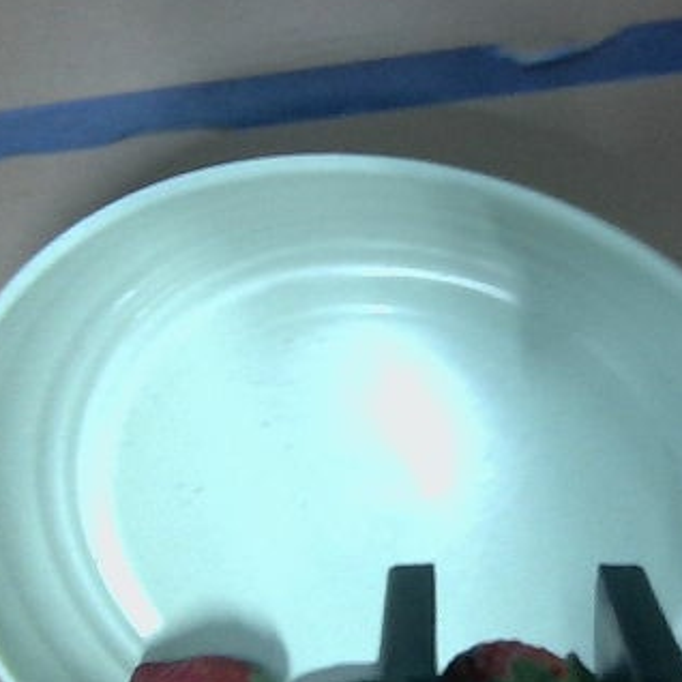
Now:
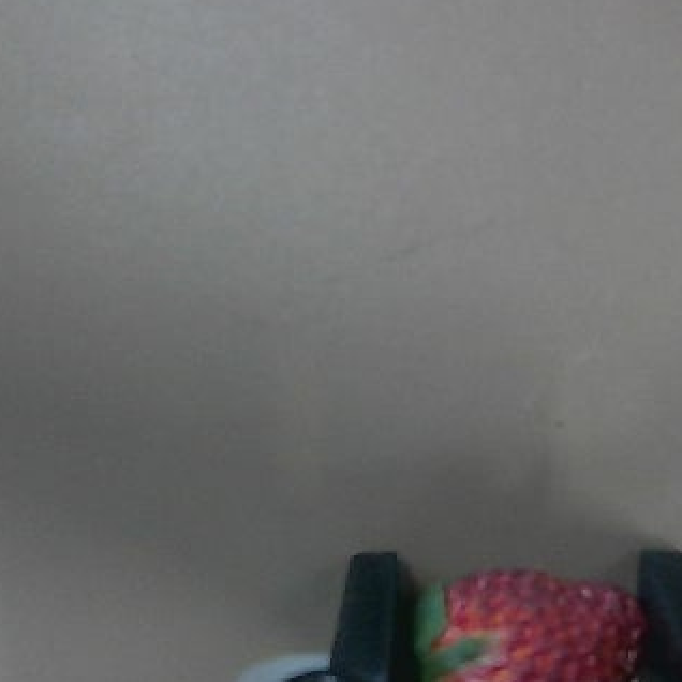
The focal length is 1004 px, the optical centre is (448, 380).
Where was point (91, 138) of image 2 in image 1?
out of view
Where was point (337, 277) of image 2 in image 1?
out of view
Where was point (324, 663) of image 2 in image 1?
on the gripper
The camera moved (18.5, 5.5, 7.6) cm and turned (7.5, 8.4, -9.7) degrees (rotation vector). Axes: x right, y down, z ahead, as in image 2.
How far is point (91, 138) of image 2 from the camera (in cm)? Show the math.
Same point in image 1: out of view, so can't triangulate
Depth ≈ 13.2 cm
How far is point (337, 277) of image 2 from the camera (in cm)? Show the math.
Same point in image 1: out of view, so can't triangulate
Depth ≈ 13.7 cm
